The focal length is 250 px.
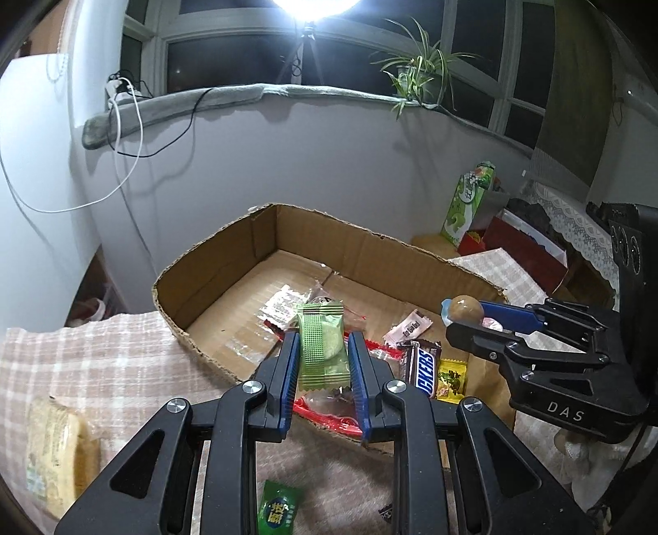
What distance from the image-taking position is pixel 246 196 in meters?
0.555

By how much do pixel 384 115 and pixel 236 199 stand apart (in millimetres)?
415

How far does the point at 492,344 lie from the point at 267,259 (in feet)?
0.759

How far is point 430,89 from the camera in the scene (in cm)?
47.4

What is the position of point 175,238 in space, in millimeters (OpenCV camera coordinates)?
(-371, -90, 551)

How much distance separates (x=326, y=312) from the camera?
0.425 feet

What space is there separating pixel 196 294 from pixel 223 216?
0.417 m

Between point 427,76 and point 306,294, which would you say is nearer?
point 306,294

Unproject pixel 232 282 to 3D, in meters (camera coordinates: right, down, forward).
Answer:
(-0.092, 0.008, 0.241)

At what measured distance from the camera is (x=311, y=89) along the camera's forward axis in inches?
17.14

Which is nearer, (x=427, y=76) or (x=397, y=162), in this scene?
(x=427, y=76)

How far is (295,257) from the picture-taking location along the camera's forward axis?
0.923 feet

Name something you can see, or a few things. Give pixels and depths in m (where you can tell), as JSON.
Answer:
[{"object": "white sachet", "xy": [282, 307], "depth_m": 0.226}, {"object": "green wrapped biscuit", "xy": [321, 346], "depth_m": 0.116}, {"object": "small green sachet", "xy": [278, 508]}]

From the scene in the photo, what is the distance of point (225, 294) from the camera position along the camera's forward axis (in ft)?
0.761

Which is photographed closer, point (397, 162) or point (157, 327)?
point (157, 327)

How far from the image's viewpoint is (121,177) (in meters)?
0.402

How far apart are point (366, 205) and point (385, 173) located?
0.348 feet

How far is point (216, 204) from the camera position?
541mm
